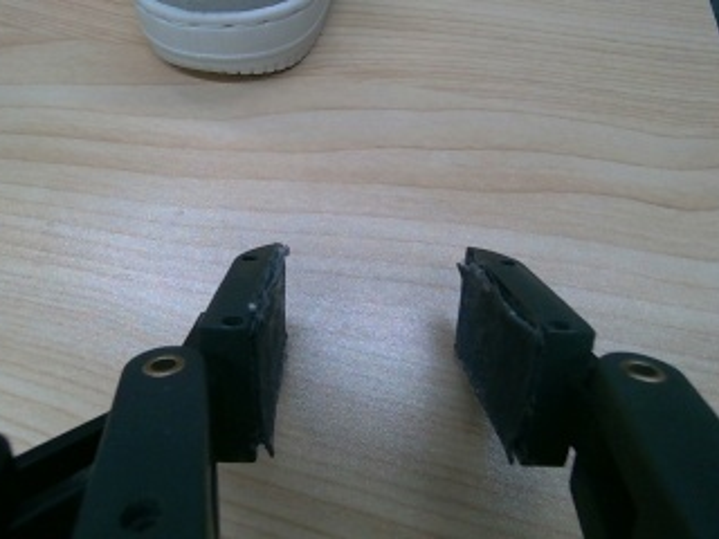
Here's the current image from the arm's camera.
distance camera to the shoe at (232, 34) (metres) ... 0.136
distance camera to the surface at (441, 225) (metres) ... 0.128
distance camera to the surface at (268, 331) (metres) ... 0.077
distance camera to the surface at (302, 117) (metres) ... 0.144
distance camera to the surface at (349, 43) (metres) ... 0.163
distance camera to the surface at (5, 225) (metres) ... 0.120
